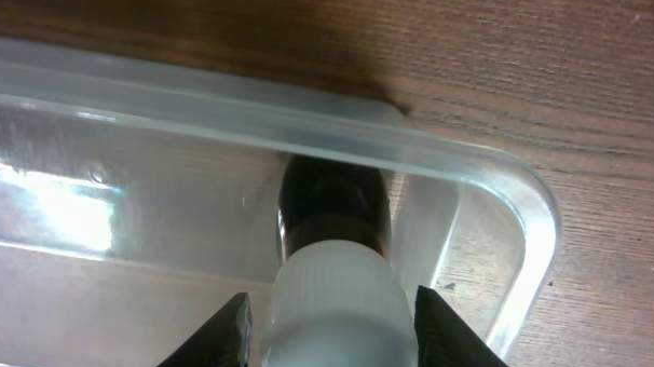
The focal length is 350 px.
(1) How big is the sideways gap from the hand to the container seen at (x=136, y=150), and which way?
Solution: For the container seen at (x=136, y=150): 9.1 centimeters to the left.
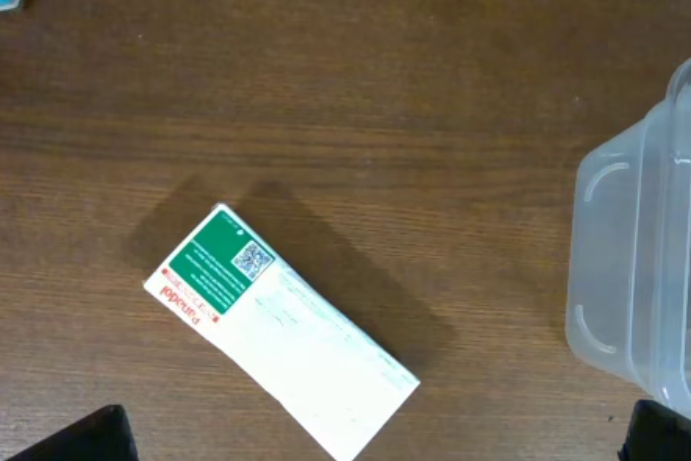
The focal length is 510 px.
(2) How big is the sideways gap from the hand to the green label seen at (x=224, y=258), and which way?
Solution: For the green label seen at (x=224, y=258): 7.0 centimeters to the left.
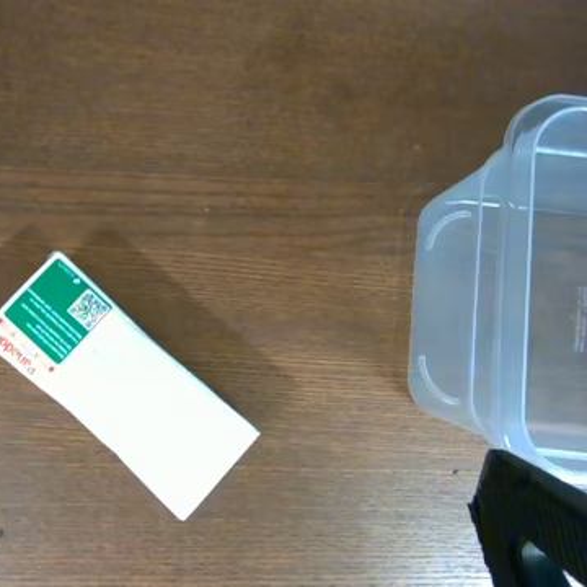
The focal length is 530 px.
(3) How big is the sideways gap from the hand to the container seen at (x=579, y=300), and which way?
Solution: For the container seen at (x=579, y=300): 18.9 centimeters to the right.
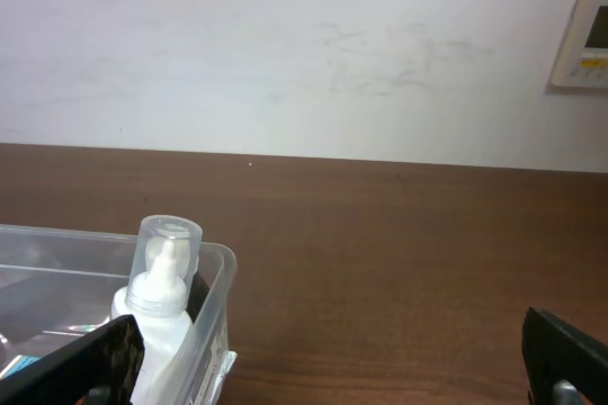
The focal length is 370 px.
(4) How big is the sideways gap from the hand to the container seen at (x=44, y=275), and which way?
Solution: For the container seen at (x=44, y=275): 19.5 centimeters to the left.
